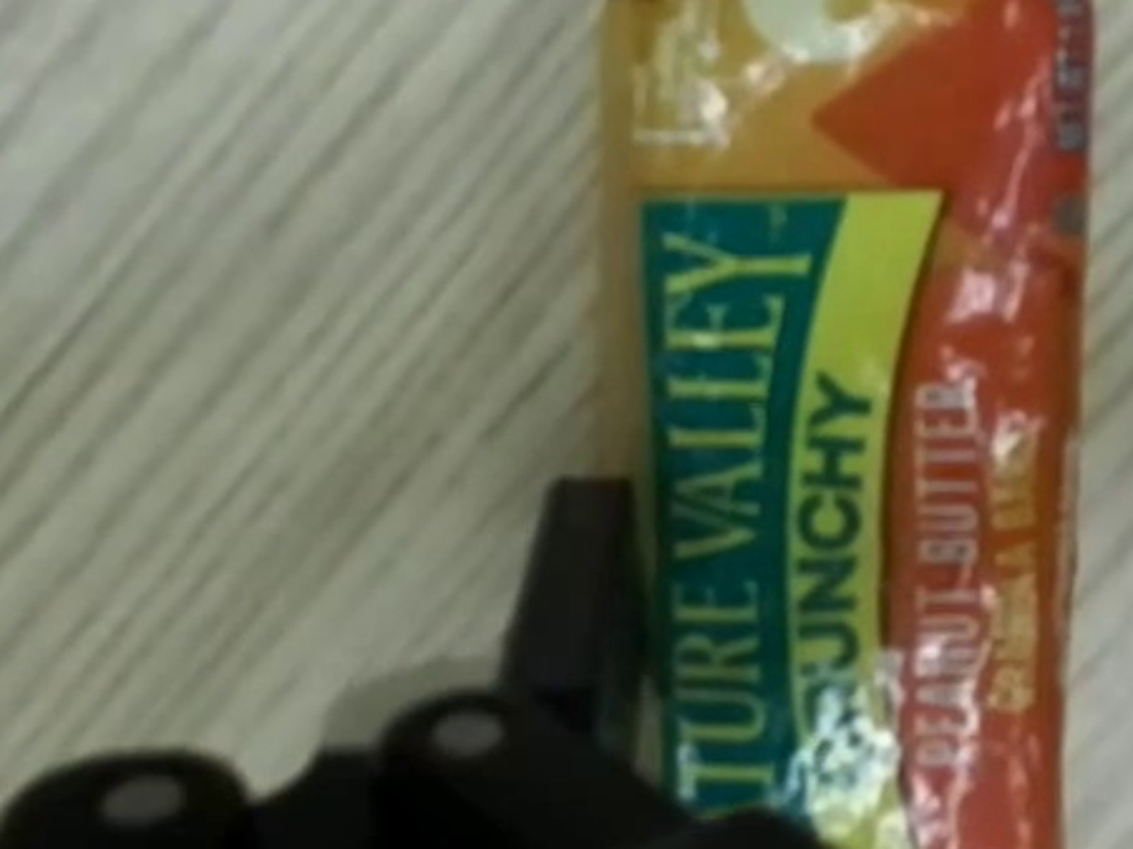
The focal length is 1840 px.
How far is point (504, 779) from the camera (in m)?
0.106
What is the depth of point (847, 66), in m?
0.148
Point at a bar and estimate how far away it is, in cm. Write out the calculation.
Position in the image: (844, 404)
Opposite edges: (610, 362), (1079, 397)
Span in the image = √((1079 - 610)² + (397 - 362)²) = 470 px
True span ≈ 4.0 cm
Distance from the camera = focal length × true span / span in the image = 1840 × 4.0 / 470 = 15.7 cm
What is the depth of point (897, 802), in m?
0.159
